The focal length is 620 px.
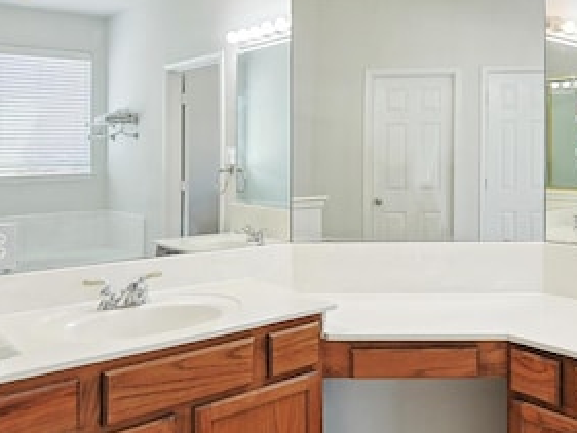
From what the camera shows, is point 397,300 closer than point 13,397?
No

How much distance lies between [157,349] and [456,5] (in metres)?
1.63

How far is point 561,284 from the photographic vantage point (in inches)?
89.3

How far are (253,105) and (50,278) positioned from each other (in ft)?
2.97

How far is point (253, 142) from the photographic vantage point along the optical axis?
2.45 m

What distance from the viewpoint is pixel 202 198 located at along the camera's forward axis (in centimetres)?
237

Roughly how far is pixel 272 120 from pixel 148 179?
0.52 meters

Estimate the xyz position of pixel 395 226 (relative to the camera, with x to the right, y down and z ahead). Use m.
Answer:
(0.43, 0.04, 2.45)

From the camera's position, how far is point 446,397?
247 centimetres

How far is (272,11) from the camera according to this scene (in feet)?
8.01

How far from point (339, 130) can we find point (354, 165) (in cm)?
15

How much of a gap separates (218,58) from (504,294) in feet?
4.66

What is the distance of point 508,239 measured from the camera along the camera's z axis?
2348 millimetres

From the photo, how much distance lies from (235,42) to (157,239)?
78 centimetres

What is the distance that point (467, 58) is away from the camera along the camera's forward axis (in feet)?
7.59

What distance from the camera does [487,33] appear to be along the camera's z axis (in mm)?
2288

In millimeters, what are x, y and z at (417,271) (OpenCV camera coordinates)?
(521, 217, 2439)

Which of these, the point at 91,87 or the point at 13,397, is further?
the point at 91,87

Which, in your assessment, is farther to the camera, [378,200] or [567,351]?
[378,200]

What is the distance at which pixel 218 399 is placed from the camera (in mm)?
1873

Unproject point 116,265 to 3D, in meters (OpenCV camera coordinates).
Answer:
(-0.55, 0.15, 2.23)
